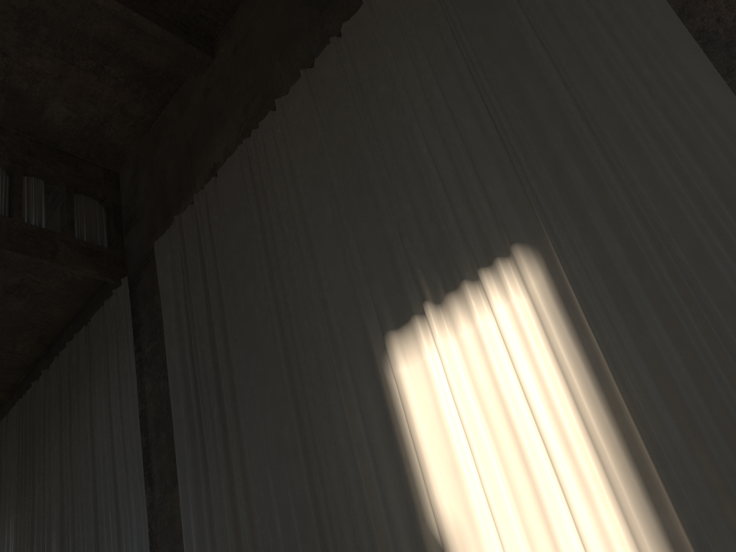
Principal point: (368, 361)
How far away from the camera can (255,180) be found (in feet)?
28.8

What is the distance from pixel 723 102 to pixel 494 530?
3.70 metres

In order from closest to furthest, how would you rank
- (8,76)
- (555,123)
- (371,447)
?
1. (555,123)
2. (371,447)
3. (8,76)

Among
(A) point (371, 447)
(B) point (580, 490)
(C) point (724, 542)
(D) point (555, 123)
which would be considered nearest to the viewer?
(C) point (724, 542)

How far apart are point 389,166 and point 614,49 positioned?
252 cm

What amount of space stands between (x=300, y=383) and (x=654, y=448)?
13.2ft

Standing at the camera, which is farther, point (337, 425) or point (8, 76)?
point (8, 76)

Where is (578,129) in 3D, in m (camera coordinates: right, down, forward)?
(1.79, -1.96, 5.35)

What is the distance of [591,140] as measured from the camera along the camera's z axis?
5.28 m

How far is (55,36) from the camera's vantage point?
10.1 meters

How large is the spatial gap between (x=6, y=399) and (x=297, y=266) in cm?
1100

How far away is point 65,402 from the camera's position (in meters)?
12.2

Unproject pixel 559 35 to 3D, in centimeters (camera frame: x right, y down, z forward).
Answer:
(172, -293, 568)

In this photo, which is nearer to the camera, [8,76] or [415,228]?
[415,228]

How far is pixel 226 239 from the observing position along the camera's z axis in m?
9.09

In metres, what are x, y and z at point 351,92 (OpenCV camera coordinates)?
(-0.20, -3.27, 7.67)

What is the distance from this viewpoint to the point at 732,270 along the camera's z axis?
14.2ft

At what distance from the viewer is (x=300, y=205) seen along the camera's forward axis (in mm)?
7968

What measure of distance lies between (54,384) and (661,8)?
12.1m

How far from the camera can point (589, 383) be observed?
16.1 ft

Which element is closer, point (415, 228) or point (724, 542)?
point (724, 542)

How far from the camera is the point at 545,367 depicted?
518 cm

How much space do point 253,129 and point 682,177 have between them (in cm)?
625
